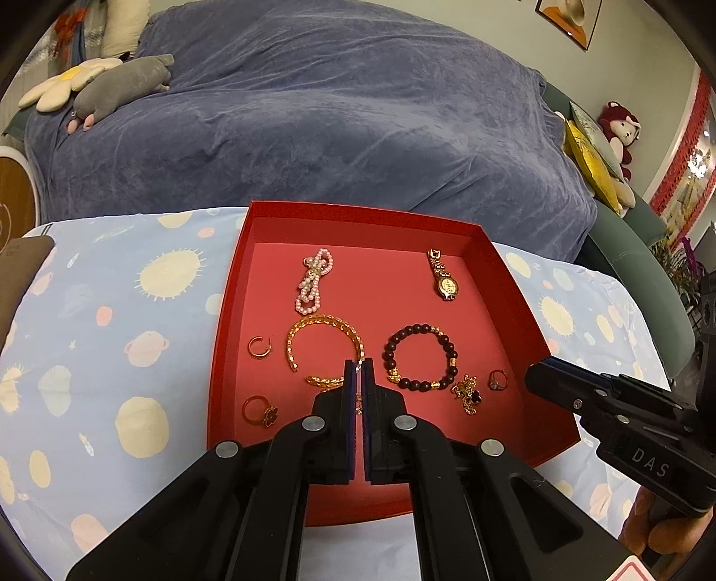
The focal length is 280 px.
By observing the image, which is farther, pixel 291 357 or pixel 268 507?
pixel 291 357

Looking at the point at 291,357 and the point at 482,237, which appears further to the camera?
the point at 482,237

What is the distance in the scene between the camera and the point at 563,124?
0.926 meters

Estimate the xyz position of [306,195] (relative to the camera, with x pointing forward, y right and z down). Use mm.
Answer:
(669, -136, -270)

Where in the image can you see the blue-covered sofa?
(336, 125)

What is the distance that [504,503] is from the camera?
0.145ft

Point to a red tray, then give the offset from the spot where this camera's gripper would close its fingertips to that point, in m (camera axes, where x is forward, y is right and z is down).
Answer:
(532, 330), offset (0.075, 0.149, -0.009)

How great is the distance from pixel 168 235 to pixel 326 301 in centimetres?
18.6

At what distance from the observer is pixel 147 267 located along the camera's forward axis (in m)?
0.207

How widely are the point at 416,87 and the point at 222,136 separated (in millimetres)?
734

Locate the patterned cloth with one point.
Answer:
(112, 322)

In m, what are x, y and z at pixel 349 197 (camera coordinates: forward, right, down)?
(0.686, -0.026, -0.268)

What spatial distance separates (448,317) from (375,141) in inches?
21.85

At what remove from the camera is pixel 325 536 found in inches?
4.79

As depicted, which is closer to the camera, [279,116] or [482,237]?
[482,237]

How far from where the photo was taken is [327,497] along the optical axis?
139 mm

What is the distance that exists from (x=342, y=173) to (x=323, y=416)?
2.202ft

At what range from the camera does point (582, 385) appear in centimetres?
10.2

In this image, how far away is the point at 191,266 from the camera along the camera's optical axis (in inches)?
8.76

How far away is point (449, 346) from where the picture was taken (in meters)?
0.226
